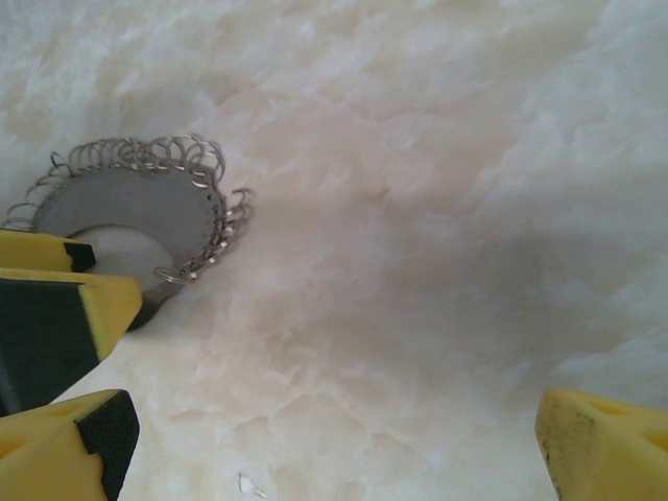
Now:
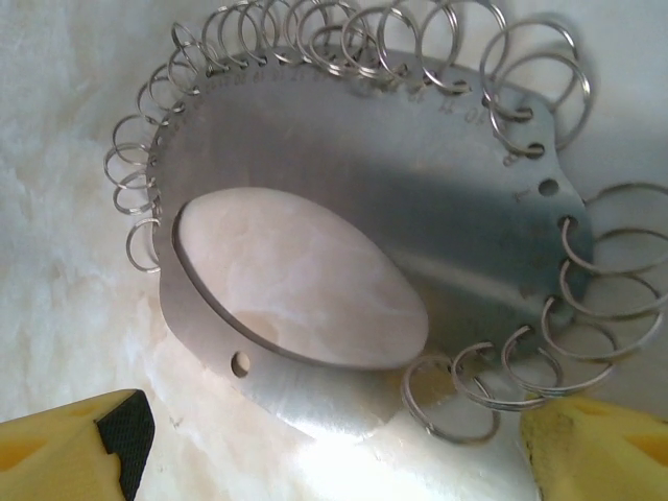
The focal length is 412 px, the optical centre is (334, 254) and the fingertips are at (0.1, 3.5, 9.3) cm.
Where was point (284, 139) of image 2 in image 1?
[110, 201]
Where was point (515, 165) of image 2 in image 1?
[200, 192]
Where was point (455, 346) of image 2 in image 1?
[181, 264]
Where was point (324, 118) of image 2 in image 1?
[129, 188]
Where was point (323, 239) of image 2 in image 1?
[129, 243]
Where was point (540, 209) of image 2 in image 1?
[207, 205]
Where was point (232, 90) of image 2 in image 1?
[84, 183]
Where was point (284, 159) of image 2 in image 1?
[111, 210]
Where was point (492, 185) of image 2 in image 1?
[192, 200]
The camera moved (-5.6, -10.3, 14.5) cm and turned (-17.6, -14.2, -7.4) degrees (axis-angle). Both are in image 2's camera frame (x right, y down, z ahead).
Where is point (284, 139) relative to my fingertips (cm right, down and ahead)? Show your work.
Match in image 1: (110, 201)
Lens distortion: small
With the camera's turn undone = (110, 201) rotated by (17.6, 14.2, 7.4) degrees = (231, 52)
Parallax in y = 52 - 139 = -87 px
Pixels from centre = 52 - 254 = -202 px
Depth = (focal length * move down - pixels from centre * move ahead) / parallax = (412 * (-10.3) - (-202) * 14.5) / (-87) = (-4243.6 - (-2929)) / (-87) = -1314.6 / (-87) = 15.1 cm
Right of the camera = (x - centre x) * depth / focal length = (284 - 334) * 15.1 / 412 = -1.8 cm
Down from the camera = (y - centre y) * depth / focal length = (139 - 254) * 15.1 / 412 = -4.2 cm
Offset = (right, down, depth) - fingertips = (-1.8, -4.2, 15.1) - (0.1, 3.5, 9.3) = (-1.9, -7.7, 5.8) cm
Between the fingers? no
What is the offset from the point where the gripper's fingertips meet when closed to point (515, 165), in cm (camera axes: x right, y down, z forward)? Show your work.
Match in image 1: (200, 192)
Lens distortion: small
With the camera's turn undone = (200, 192) rotated by (17.6, 14.2, 7.4) degrees = (317, 46)
Parallax in x = 317 - 515 = -198 px
Pixels from centre = 317 - 334 = -17 px
Depth = (focal length * move right - pixels from centre * move ahead) / parallax = (412 * (-5.6) - (-17) * 14.5) / (-198) = (-2307.2 - (-246.5)) / (-198) = -2060.7 / (-198) = 10.4 cm
Right of the camera = (x - centre x) * depth / focal length = (515 - 334) * 10.4 / 412 = 4.6 cm
Down from the camera = (y - centre y) * depth / focal length = (165 - 254) * 10.4 / 412 = -2.2 cm
Offset = (right, down, depth) - fingertips = (4.6, -2.2, 10.4) - (0.1, 3.5, 9.3) = (4.5, -5.7, 1.1) cm
Between the fingers? no
